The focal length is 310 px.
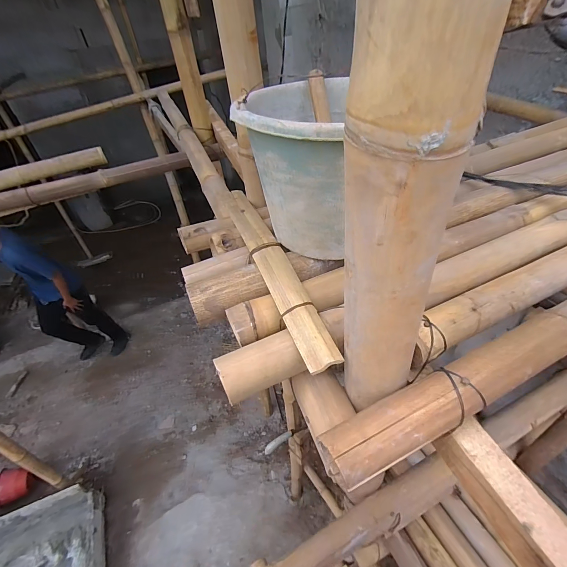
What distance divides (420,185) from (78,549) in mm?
2693

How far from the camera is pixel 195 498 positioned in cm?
194.4

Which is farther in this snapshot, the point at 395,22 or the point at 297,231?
the point at 297,231

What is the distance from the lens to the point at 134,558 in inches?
71.50

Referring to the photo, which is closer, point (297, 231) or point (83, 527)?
point (297, 231)

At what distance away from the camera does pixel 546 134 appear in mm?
774

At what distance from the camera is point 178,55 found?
39.38 inches

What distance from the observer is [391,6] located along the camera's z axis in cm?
14.3

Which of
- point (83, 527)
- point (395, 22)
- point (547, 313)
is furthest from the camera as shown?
point (83, 527)

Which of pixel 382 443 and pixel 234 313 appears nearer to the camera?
pixel 382 443

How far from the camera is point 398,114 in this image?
6.55 inches

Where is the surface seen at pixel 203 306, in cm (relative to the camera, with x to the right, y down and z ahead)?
(-10.9, 3.1, 42.4)

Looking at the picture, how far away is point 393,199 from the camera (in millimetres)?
199

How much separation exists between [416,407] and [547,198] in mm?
535

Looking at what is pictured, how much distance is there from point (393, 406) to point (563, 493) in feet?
6.900

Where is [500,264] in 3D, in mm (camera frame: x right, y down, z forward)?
(317, -28, 458)

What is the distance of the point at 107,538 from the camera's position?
1917mm

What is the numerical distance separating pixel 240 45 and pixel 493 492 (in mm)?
648

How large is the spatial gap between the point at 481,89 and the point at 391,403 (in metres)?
0.279

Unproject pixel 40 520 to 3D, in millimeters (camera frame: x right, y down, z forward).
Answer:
(-1489, 1451, 1919)

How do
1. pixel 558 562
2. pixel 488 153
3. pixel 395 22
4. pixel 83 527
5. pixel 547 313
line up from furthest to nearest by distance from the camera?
pixel 83 527, pixel 488 153, pixel 547 313, pixel 558 562, pixel 395 22

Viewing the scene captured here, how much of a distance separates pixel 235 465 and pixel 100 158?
197.3cm

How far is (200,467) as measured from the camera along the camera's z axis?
2.144 metres
